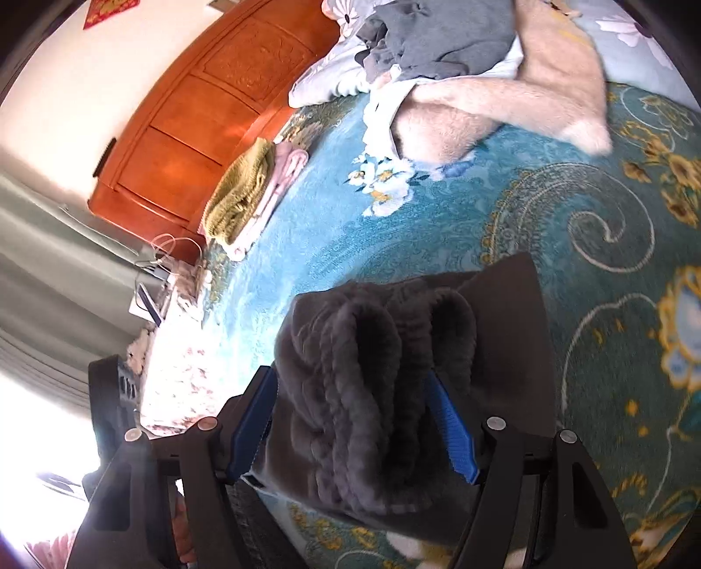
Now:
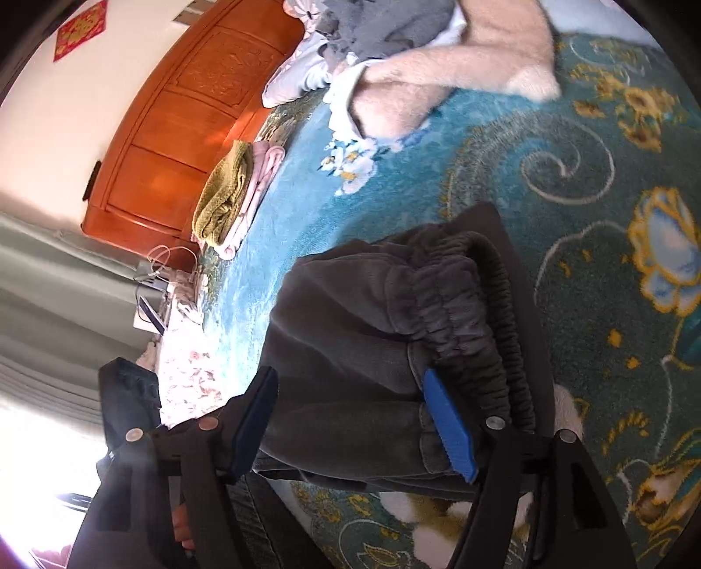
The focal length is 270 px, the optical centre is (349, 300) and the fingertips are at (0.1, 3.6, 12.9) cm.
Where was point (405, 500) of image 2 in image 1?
[413, 538]
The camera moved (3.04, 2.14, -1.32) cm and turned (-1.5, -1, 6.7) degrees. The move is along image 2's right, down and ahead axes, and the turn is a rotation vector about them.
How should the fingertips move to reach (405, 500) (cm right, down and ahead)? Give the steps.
Same point in image 1: (413, 538)
Lens distortion: too large to triangulate
Depth ~ 16.0 cm
Right of the camera ~ 4.3 cm
Down from the camera ~ 15.3 cm
From the fingertips = (right, down, depth) - fingertips = (4.3, 15.3, 16.0) - (0.1, 3.6, 12.9) = (4.2, 11.7, 3.1) cm
Would the fingertips close on that exact spot? no
